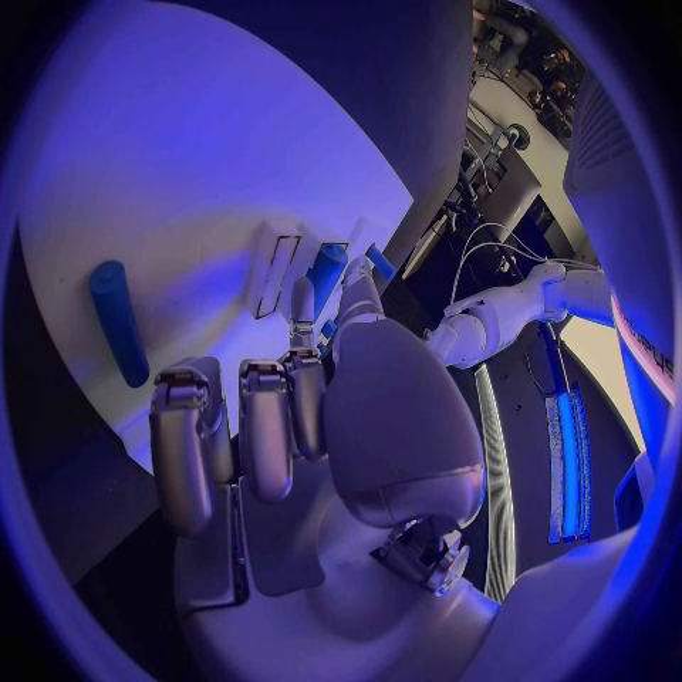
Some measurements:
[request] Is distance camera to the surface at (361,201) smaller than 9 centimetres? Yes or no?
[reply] No.
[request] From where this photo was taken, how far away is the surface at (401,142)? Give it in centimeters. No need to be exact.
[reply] About 14 centimetres.
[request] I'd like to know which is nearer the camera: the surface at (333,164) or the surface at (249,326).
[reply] The surface at (333,164).
